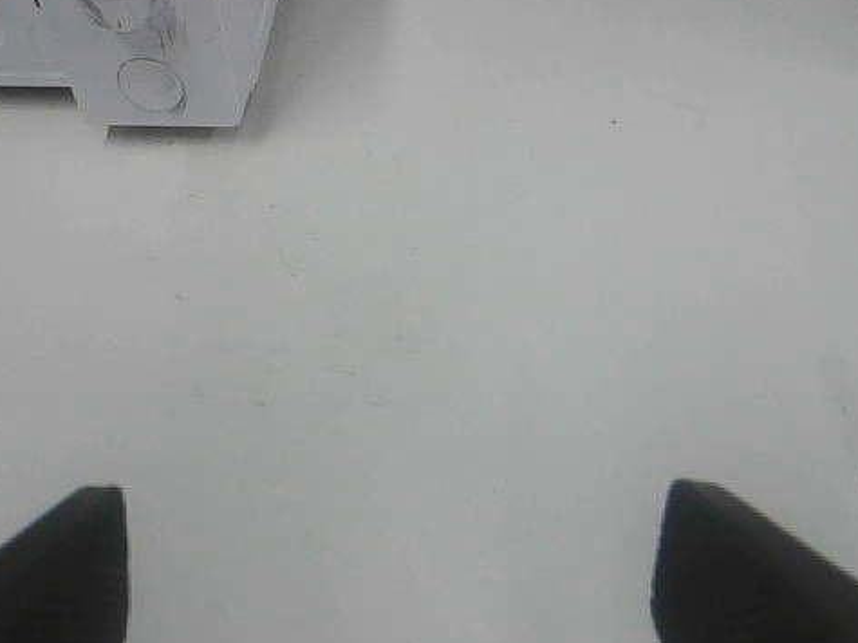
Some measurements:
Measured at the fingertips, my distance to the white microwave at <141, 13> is 39.6 centimetres.
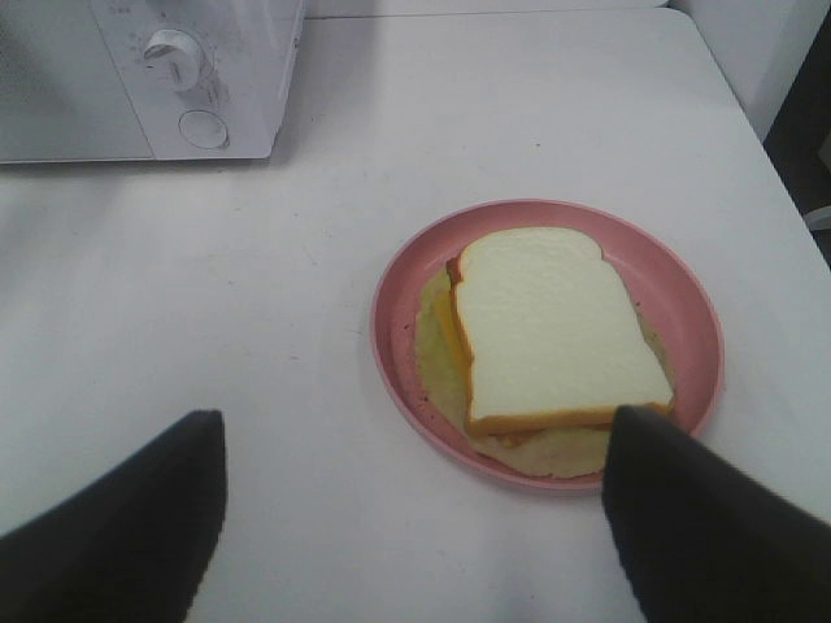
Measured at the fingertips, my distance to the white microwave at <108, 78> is 44.3 centimetres.
